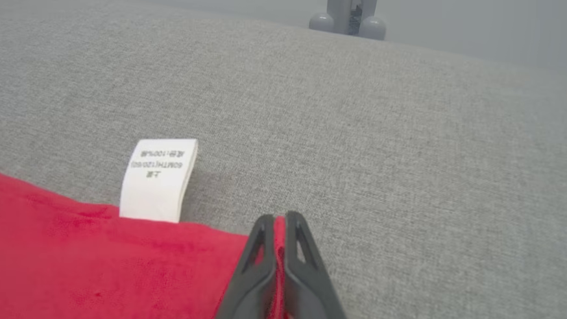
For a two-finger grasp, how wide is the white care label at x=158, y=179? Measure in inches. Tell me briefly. Just about 1.0 inches.
